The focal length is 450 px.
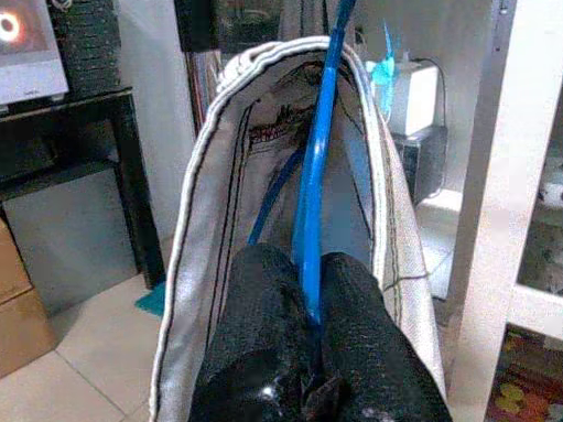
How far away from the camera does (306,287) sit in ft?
0.26

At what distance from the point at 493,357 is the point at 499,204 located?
247 millimetres

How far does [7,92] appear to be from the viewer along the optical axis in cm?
97.0

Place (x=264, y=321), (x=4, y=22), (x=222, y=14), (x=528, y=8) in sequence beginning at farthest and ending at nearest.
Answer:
(x=4, y=22)
(x=528, y=8)
(x=222, y=14)
(x=264, y=321)

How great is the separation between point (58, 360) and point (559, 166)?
1.21 m

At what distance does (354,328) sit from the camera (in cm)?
6.9

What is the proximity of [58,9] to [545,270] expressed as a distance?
112.7 centimetres

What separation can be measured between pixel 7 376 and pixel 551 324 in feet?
4.00

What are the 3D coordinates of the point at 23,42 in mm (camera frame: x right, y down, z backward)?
(-580, -379, -977)

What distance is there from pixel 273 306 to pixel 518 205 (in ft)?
1.92

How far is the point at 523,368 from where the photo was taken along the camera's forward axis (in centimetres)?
67.5

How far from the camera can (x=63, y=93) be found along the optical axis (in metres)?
1.06

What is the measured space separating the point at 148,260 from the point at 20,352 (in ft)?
1.41

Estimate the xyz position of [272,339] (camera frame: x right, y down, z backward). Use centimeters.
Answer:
(-0.1, 1.9, -6.3)

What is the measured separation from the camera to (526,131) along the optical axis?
1.765 ft

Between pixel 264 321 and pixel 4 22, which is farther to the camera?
pixel 4 22

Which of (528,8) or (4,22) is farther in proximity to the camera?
(4,22)

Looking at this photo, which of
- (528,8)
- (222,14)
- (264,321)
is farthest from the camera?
(528,8)

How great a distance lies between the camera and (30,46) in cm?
98.8

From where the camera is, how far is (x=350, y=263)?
0.294 feet

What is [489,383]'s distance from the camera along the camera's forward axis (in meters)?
0.69

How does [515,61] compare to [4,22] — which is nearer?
[515,61]

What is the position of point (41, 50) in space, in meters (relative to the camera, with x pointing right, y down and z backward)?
(-0.555, -0.372, -1.006)
